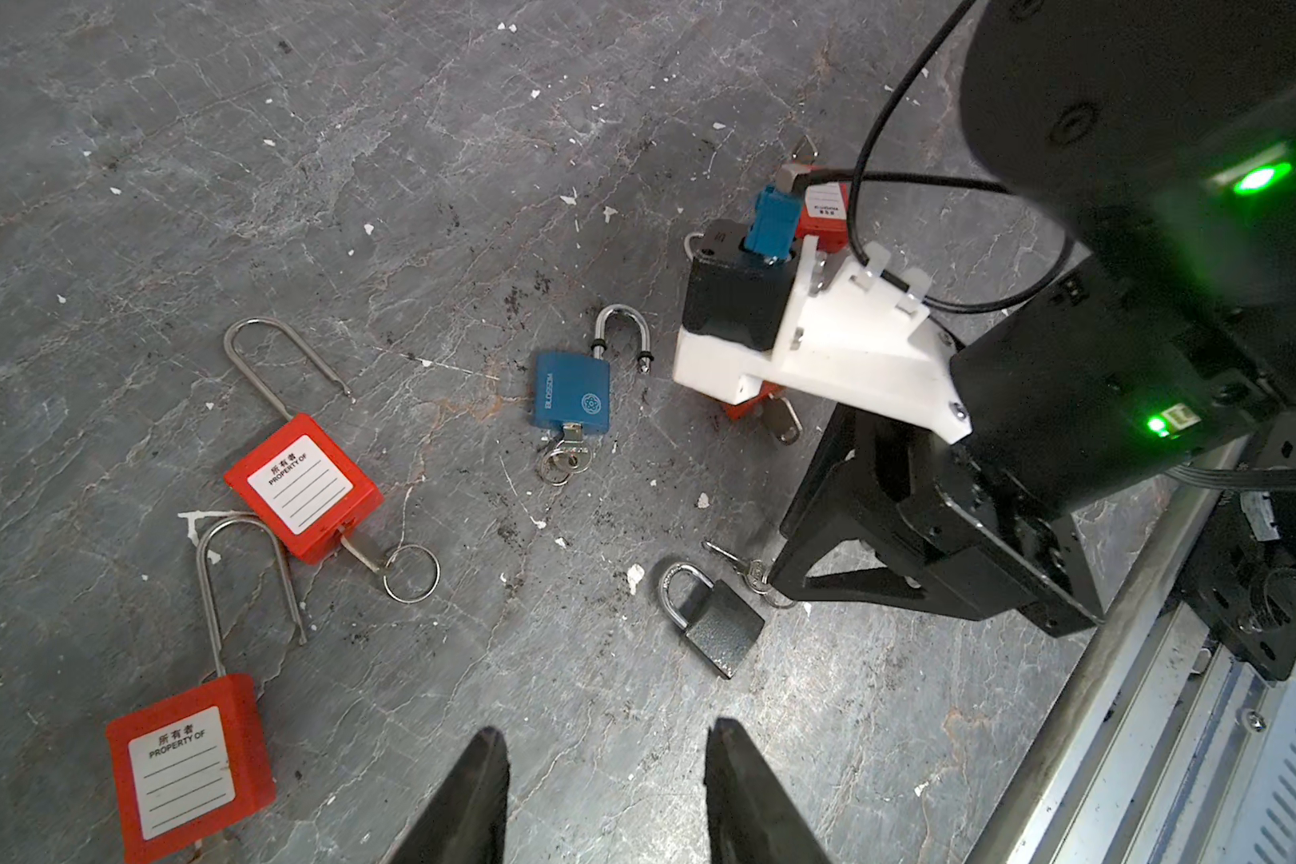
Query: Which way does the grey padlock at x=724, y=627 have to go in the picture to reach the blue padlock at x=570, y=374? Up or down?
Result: up
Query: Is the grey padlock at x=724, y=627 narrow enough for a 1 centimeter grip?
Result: no
